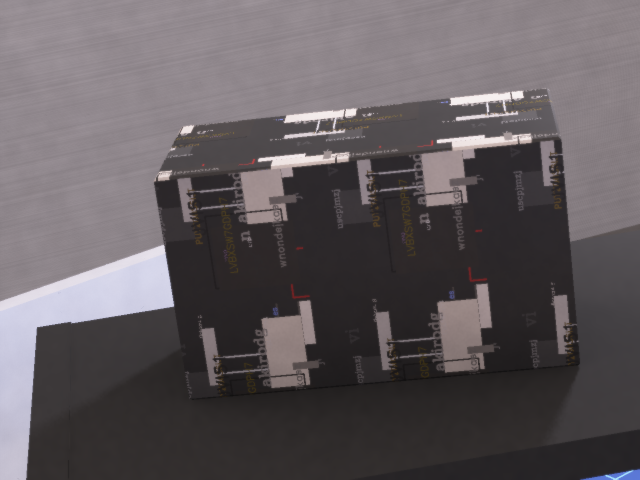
Let me know the depth of point column 575, row 39. No need to be exact. Tell me briefly.
Depth: 388 cm.
Check if point column 464, row 92 is closer to camera than point column 620, row 476. Write 1 for yes and 0 for no.
0
In this picture, how far from the camera is the box near column 370, row 245? No need to be exact. Answer in a sentence.
That's 53 cm.
How far is point column 359, row 79 from me, looking through this camera? No need to be exact. Tell me briefly.
371 cm or so.
Quick check: how far is point column 376, row 441 from the box near column 370, row 245? No need to be exact. Tell me briefly.
approx 6 cm
What's the distance from my viewpoint to point column 433, row 273? No need to be exact. Tell me briefly.
Looks like 54 cm.
In this image, is point column 376, row 441 over 100 cm away from the camera? Write 1 for yes and 0 for no.
0
